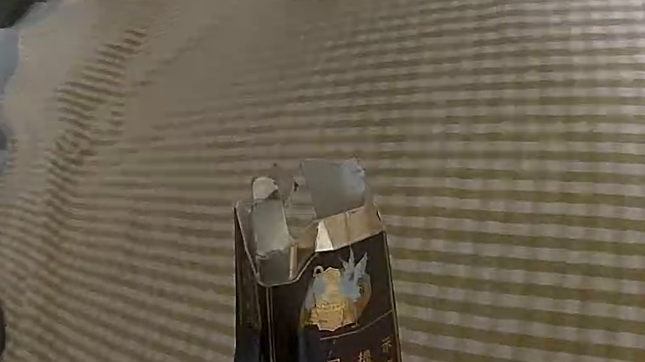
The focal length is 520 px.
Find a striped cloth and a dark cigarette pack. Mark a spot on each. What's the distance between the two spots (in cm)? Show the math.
Striped cloth: at (627, 119), depth ≈ 18.4 cm
Dark cigarette pack: at (315, 270), depth ≈ 12.0 cm
Offset across the image ≈ 15.5 cm
Depth offset = 18.4 − 12.0 = 6.4 cm
Distance = √(offset across the image² + depth offset²) = √(15.5² + 6.4²) = 16.8 cm
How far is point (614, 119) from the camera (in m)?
0.187
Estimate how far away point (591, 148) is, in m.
0.190
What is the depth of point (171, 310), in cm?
28.9
